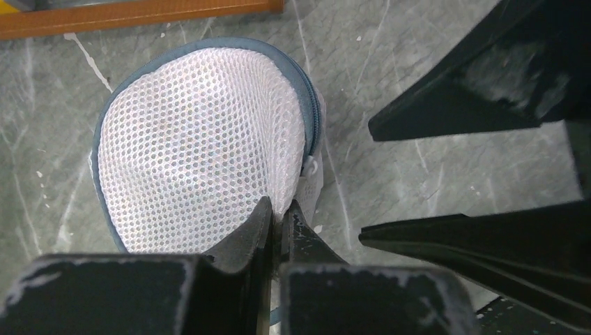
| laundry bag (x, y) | (x=202, y=139) |
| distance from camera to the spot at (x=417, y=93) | 121mm |
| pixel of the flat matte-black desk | not visible |
